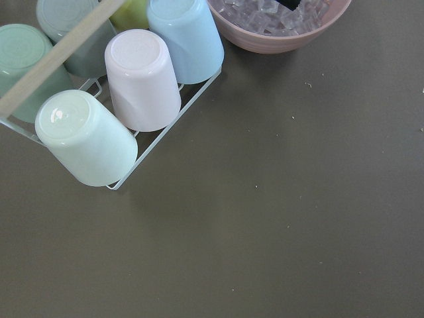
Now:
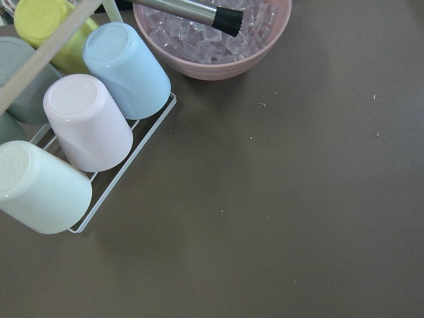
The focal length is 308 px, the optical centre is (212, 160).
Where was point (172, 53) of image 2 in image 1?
[228, 19]
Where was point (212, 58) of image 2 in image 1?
[265, 30]
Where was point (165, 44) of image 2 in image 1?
[221, 10]
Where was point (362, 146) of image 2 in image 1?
[405, 138]
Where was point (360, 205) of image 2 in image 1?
[395, 198]
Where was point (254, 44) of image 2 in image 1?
[311, 20]
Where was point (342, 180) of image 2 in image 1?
[379, 170]
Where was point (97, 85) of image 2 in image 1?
[160, 43]
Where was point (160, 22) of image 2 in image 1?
out of view
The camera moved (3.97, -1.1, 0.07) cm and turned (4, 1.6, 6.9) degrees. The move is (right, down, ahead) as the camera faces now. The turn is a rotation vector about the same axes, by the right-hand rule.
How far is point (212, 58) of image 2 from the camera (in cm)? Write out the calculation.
Same point in image 1: (265, 30)
Lens distortion: small
With the camera's turn undone = (265, 30) rotated by (-4, -1.6, -6.9) degrees = (241, 50)
Parallax in x = 241 - 212 = 29 px
Pixels from centre = 241 - 212 = 29 px
Depth = (focal length · move right - pixels from centre · move ahead) / parallax = (308 · 3.97 - 29 · 0.07) / 29 = (1222.76 - 2.03) / 29 = 1220.73 / 29 = 42.1 cm
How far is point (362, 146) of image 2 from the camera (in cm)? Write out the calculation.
Same point in image 1: (405, 138)
Lens distortion: small
With the camera's turn undone = (405, 138) rotated by (-4, -1.6, -6.9) degrees = (390, 138)
Parallax in x = 390 - 362 = 28 px
Pixels from centre = 390 - 212 = 178 px
Depth = (focal length · move right - pixels from centre · move ahead) / parallax = (308 · 3.97 - 178 · 0.07) / 28 = (1222.76 - 12.46) / 28 = 1210.3 / 28 = 43.2 cm
